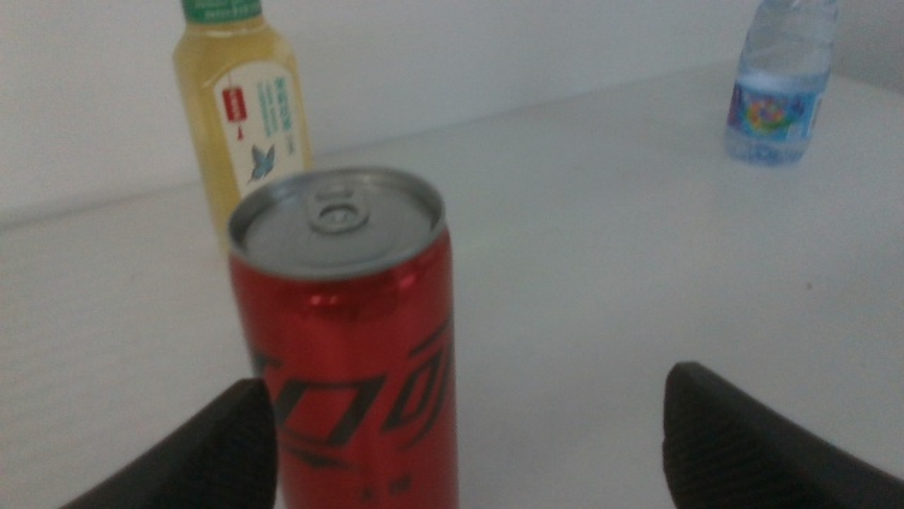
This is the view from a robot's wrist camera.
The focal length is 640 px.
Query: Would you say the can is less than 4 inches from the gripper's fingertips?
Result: yes
